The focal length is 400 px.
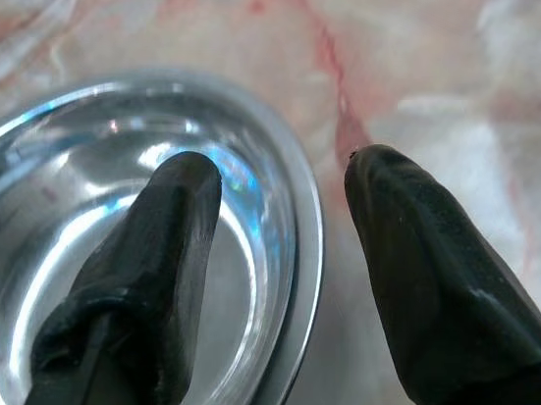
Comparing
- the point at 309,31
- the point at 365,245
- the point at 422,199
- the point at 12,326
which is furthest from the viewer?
the point at 309,31

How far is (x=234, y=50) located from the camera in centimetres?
21.0

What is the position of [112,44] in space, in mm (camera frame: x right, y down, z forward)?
(-96, -96, 240)

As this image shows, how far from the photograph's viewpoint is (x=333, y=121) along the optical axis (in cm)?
18.1

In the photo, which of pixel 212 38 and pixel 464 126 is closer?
pixel 464 126

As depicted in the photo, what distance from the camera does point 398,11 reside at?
20.4 centimetres

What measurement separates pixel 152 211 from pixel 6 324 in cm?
12.6

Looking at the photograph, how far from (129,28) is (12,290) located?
0.562 ft

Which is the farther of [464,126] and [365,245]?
[464,126]

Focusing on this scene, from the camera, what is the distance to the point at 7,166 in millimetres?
157

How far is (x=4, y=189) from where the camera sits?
15.8cm

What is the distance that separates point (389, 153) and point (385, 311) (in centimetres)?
3.5

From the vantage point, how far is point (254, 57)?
206 millimetres

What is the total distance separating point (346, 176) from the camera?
106 mm

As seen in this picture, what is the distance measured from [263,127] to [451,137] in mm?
85

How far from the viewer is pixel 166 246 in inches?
2.37

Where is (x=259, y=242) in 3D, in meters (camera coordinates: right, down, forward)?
(-0.004, 0.014, 0.138)
